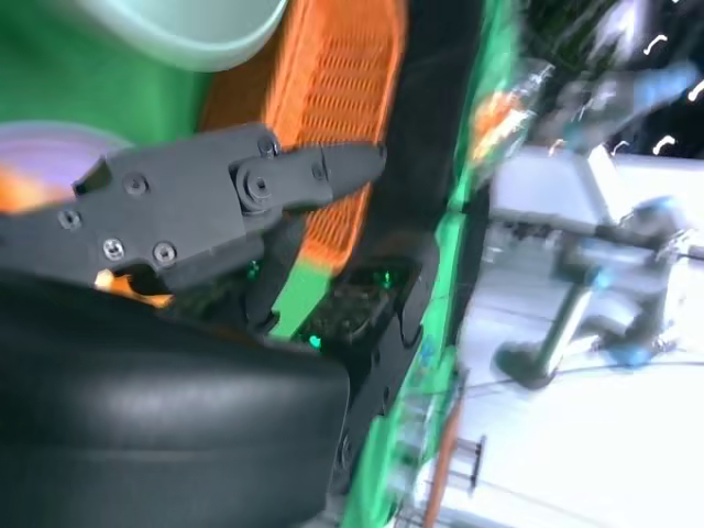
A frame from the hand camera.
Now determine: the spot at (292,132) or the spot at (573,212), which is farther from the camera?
the spot at (573,212)

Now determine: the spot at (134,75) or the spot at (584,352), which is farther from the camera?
the spot at (584,352)

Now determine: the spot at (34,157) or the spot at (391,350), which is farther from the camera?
the spot at (34,157)

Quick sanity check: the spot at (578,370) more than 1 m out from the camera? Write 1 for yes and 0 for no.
1

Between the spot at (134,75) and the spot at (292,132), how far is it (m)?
0.187 m

